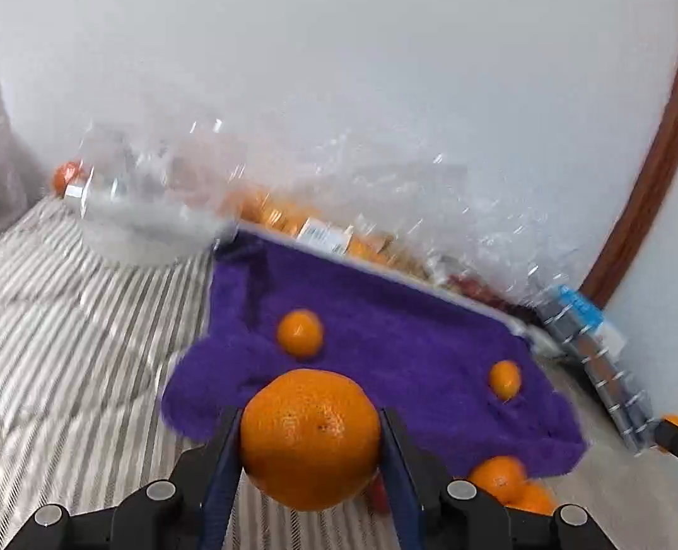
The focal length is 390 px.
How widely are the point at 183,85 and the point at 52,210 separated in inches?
8.80

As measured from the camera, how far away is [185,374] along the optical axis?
0.176 metres

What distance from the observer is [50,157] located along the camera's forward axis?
40.5 cm

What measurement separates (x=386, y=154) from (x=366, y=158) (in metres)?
0.031

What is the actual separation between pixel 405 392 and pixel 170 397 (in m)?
0.188

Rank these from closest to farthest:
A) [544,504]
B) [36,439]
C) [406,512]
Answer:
1. [406,512]
2. [36,439]
3. [544,504]

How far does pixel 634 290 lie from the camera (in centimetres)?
65.3

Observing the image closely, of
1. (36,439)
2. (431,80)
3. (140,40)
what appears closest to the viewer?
(36,439)

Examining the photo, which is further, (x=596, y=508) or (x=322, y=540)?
(x=596, y=508)

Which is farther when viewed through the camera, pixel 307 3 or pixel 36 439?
pixel 307 3

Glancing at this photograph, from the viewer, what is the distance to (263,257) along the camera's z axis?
1.015 feet

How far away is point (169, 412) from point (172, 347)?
3.03 inches

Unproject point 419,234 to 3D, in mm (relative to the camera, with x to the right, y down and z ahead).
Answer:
(110, -56, 520)

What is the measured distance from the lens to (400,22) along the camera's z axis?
1.440 feet

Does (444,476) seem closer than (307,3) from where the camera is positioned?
Yes

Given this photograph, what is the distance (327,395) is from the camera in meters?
0.100

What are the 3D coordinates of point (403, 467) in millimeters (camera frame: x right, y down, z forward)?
(16, 44, 81)

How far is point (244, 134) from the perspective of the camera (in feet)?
1.530

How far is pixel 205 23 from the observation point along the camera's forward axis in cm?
38.6

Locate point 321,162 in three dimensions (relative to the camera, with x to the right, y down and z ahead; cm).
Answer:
(-2.1, -15.0, 50.3)

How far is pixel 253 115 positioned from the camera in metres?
0.458

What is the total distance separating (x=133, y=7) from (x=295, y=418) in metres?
0.515

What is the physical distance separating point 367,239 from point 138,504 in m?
0.442
